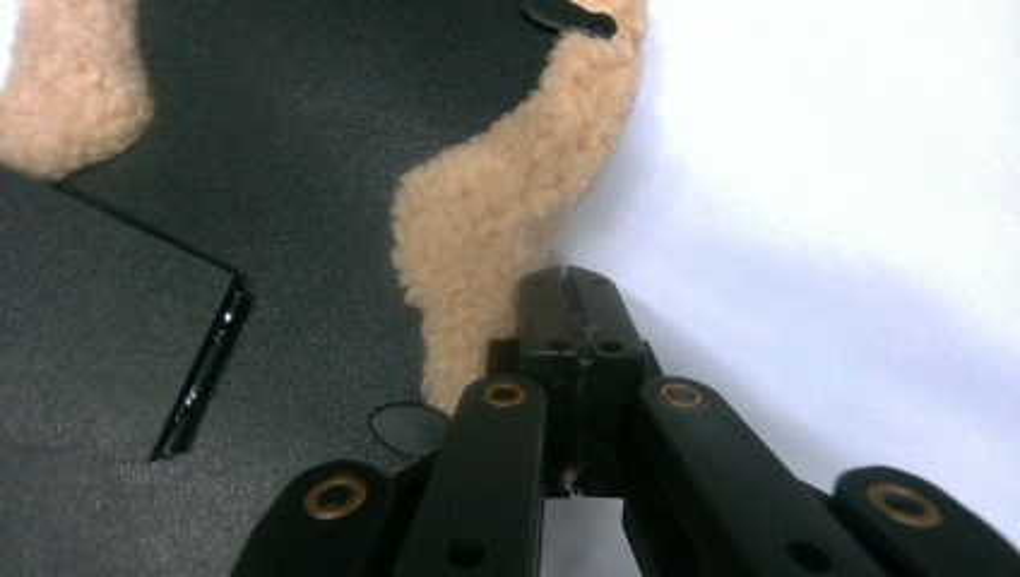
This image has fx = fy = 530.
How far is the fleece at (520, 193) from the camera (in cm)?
11.7
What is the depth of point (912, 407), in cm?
12.4
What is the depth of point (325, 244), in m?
0.11
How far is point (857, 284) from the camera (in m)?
0.13
